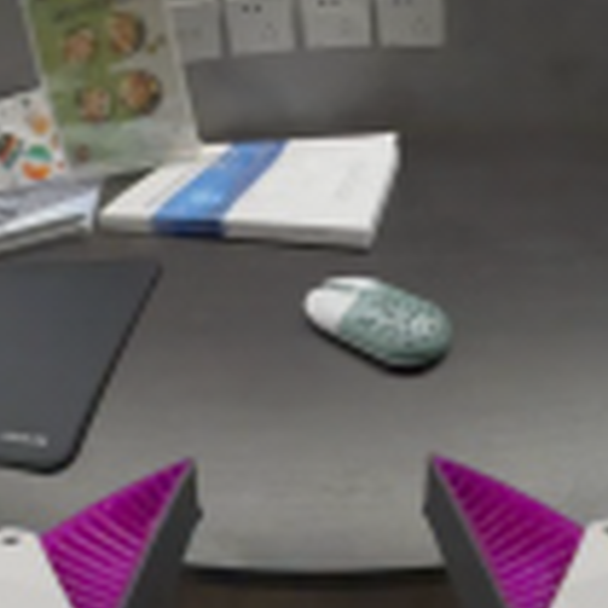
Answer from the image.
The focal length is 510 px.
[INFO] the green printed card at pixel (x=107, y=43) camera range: 55.9 cm
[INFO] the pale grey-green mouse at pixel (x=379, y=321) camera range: 33.6 cm
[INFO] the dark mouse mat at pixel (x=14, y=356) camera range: 35.9 cm
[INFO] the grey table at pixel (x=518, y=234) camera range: 46.3 cm
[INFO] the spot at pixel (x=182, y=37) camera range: 61.9 cm
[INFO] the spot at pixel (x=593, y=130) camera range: 66.5 cm
